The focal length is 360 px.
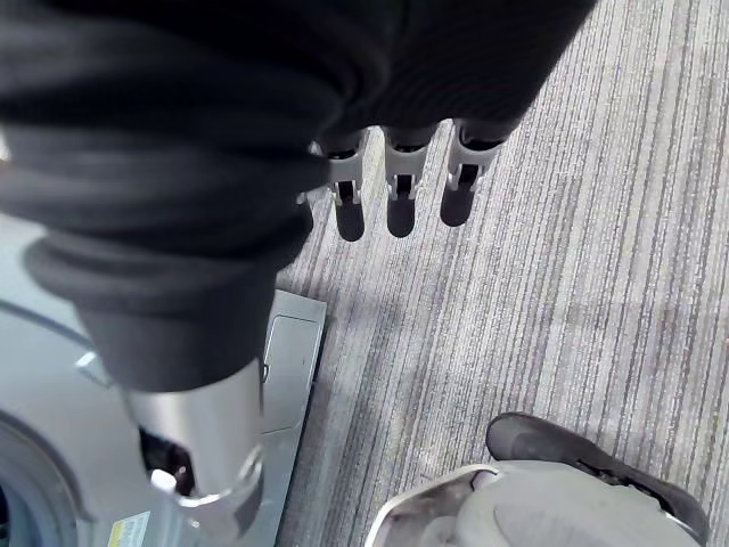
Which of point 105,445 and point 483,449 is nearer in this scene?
point 105,445

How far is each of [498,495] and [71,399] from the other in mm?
261

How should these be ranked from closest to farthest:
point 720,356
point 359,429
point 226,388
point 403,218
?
point 226,388 < point 403,218 < point 720,356 < point 359,429

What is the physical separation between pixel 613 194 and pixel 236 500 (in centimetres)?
47.3

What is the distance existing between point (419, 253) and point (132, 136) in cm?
45.6

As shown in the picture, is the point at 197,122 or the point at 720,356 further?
the point at 720,356

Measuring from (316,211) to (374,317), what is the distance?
207mm

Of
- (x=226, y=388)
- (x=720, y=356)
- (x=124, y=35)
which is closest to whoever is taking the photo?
(x=124, y=35)

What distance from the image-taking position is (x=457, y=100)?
3.18 inches

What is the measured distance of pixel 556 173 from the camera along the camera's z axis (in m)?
0.428

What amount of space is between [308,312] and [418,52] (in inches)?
16.40

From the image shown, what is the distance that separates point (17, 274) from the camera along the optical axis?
0.212m

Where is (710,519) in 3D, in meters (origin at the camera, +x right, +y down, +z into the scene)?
(0.325, 0.204, 0.313)

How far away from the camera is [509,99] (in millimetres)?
82

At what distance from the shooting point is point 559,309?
400 millimetres

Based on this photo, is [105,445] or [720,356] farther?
[720,356]

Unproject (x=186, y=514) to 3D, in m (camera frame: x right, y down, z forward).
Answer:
(-0.035, 0.049, 0.079)

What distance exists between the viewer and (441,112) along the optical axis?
0.084 meters

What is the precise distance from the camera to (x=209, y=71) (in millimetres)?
45

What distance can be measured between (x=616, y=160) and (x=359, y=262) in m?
0.325

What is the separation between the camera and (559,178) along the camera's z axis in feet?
1.397

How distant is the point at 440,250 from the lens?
0.473 m

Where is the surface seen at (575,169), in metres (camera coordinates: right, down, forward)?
(0.265, -0.141, 0.419)
